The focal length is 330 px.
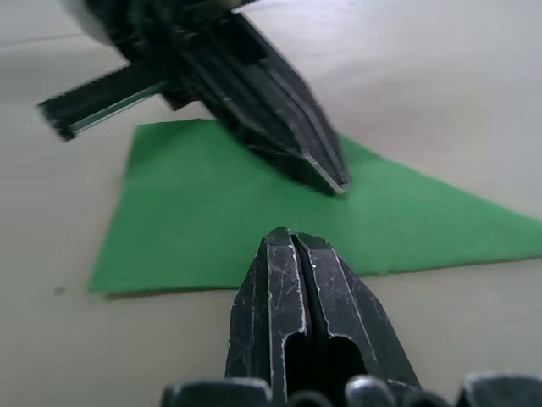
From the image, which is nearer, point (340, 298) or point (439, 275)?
point (340, 298)

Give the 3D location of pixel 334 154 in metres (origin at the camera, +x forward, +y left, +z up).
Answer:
(0.122, -0.023, 0.017)

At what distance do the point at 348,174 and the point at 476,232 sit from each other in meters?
0.049

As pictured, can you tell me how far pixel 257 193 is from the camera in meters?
0.131

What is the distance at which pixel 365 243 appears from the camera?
11.4cm

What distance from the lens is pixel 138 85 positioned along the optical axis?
14.0 centimetres

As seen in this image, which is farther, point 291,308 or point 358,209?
point 358,209

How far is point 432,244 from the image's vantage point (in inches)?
4.44

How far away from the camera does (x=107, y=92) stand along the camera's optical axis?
13.9 centimetres

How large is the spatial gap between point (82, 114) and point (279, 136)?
0.083 metres

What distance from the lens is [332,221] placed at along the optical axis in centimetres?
12.0

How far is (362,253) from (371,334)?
5.4 cm

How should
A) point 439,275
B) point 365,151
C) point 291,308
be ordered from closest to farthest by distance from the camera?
point 291,308
point 439,275
point 365,151

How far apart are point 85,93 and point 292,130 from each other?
9.0 cm

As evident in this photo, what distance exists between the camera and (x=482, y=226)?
0.116m

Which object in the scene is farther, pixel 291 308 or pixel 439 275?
pixel 439 275

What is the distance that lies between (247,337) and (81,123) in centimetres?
12.0

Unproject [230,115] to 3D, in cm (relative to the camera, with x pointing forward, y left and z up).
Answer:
(12.8, 1.6, 3.3)

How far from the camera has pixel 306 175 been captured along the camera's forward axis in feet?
0.407

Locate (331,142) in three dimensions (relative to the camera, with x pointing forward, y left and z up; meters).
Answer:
(0.123, -0.022, 0.022)

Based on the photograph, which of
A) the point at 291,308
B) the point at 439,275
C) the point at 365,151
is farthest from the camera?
the point at 365,151

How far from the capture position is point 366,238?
0.115 meters

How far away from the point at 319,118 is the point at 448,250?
0.064 metres
